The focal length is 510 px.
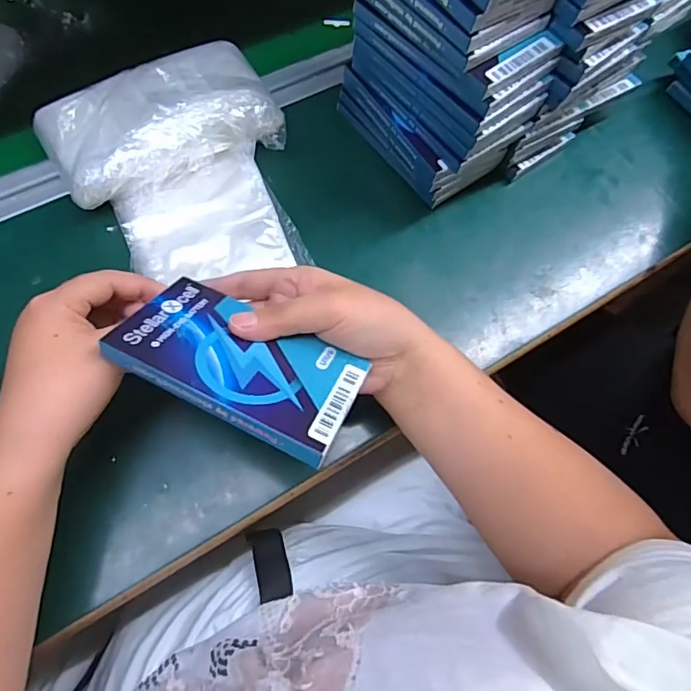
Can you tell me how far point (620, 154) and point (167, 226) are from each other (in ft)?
1.339

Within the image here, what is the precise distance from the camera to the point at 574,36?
1.093ft

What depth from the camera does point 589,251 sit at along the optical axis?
43.8cm

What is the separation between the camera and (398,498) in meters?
0.528

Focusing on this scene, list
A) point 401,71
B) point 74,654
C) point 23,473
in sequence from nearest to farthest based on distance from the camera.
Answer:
1. point 23,473
2. point 401,71
3. point 74,654

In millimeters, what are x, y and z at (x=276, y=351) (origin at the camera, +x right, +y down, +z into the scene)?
(-42, 1, 292)

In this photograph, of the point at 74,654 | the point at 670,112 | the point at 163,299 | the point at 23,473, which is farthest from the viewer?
the point at 670,112

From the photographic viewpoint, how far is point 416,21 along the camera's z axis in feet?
1.069

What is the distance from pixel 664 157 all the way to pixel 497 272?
211 millimetres

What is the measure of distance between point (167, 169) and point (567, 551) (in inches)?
14.60

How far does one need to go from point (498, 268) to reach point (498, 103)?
0.133 metres

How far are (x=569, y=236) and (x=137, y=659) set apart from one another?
18.00 inches

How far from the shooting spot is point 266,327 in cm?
29.1

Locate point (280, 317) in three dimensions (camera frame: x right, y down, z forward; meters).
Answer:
(-0.039, -0.018, 0.289)

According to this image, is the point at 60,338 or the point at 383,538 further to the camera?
the point at 383,538

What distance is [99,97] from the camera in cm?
37.9

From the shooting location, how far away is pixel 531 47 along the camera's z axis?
338 millimetres

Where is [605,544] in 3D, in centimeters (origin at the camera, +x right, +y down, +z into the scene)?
(13.9, 10.6, 30.1)

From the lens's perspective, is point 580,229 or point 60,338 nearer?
point 60,338

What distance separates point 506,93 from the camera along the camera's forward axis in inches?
13.32

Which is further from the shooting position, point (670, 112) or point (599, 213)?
point (670, 112)

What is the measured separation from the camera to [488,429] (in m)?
0.314

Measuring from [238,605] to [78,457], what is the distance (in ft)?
0.482
